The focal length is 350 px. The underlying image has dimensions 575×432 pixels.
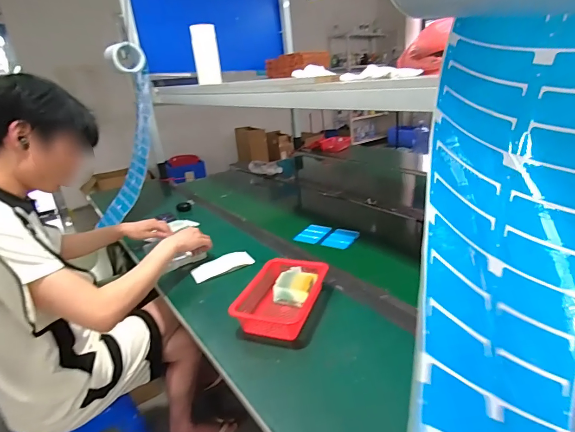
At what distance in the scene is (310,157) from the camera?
2.697 meters

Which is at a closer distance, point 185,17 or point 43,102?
point 43,102

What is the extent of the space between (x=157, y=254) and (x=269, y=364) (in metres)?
0.425

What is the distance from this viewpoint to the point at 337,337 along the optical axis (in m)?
0.697

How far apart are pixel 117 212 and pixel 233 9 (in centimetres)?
145.6

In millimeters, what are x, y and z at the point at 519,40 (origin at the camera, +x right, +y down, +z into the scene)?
(253, -191, 371)

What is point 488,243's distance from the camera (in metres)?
0.322

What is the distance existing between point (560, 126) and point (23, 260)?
34.72 inches

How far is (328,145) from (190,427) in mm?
1954

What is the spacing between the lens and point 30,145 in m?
0.825

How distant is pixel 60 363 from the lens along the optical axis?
0.876 m

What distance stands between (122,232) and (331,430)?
92.6cm

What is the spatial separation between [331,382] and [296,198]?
7.049ft

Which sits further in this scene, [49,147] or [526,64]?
[49,147]

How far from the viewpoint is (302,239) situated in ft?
3.753

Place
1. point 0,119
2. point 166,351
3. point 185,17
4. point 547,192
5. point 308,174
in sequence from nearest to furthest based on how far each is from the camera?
point 547,192 < point 0,119 < point 166,351 < point 185,17 < point 308,174

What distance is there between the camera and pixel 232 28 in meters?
2.244

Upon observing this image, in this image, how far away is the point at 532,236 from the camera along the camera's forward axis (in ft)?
1.077

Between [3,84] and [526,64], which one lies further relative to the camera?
[3,84]

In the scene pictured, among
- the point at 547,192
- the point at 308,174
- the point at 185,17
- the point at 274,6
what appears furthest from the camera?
the point at 308,174

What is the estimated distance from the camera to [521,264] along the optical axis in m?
0.323

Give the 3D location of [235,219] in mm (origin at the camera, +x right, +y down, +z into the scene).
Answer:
(-190, 15, 1351)

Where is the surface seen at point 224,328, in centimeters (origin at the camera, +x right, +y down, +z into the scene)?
(-13.7, 24.8, 79.3)
